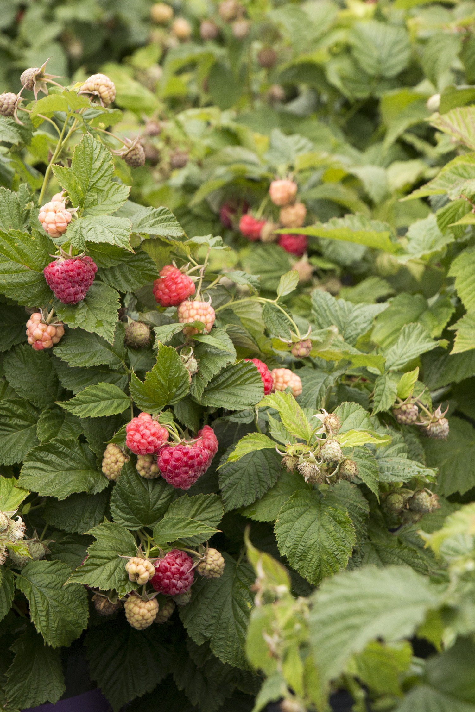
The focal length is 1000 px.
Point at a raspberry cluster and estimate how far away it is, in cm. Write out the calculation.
Position in the image: (187, 459)
Opposite edges: (164, 478), (215, 436)
Size in the image = √((215 - 164)² + (478 - 436)²) = 66 px
Real size ≈ 3.0 cm
Distance = focal length · real size / size in the image = 1000 · 3.0 / 66 = 45.5 cm
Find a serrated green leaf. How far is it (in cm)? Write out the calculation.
Position in the image: (365, 611)
Opposite edges: (311, 643), (427, 579)
Size in the image = √((427 - 311)² + (643 - 579)²) = 132 px
Real size ≈ 4.4 cm
Distance = focal length · real size / size in the image = 1000 · 4.4 / 132 = 33.3 cm
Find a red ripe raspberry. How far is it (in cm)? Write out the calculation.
Position in the image: (70, 277)
Opposite edges: (50, 288), (96, 265)
Size in the image = √((96 - 50)² + (288 - 265)²) = 51 px
Real size ≈ 2.4 cm
Distance = focal length · real size / size in the image = 1000 · 2.4 / 51 = 47.1 cm
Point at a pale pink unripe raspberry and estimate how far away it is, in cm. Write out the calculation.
Position in the image: (145, 435)
Opposite edges: (126, 425), (162, 444)
Size in the image = √((162 - 126)² + (444 - 425)²) = 41 px
Real size ≈ 1.8 cm
Distance = focal length · real size / size in the image = 1000 · 1.8 / 41 = 43.9 cm
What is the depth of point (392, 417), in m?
0.541
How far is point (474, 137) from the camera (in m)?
0.568
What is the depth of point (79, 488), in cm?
47.2
